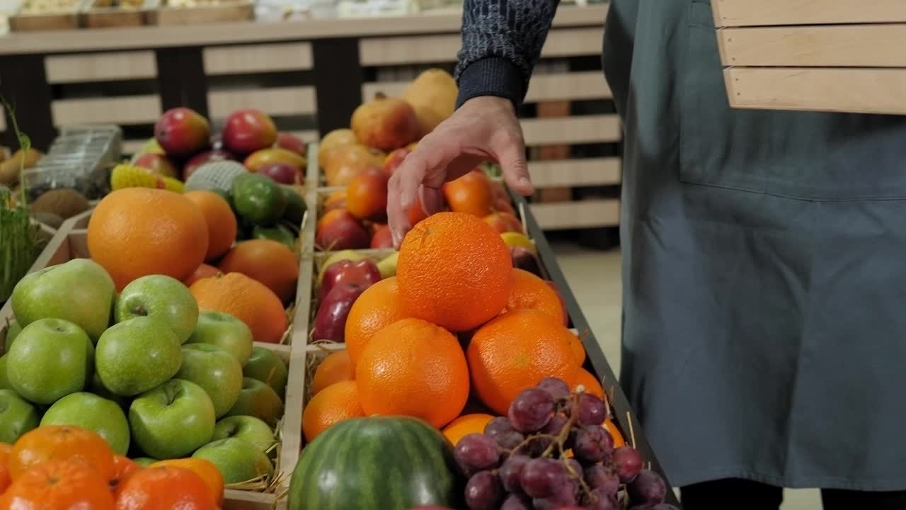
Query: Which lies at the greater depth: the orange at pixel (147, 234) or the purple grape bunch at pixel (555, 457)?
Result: The orange
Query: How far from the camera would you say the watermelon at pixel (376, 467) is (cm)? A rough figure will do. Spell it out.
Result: Ninety-nine centimetres
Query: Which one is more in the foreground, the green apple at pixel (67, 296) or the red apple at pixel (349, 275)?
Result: The green apple
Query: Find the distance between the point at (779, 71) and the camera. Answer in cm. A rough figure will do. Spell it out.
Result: One hundred twenty-three centimetres
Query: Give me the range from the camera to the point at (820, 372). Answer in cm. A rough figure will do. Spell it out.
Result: One hundred forty centimetres
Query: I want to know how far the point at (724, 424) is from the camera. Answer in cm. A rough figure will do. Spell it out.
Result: One hundred forty-five centimetres
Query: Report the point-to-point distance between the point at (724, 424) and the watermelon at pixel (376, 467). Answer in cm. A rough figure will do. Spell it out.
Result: Fifty-six centimetres
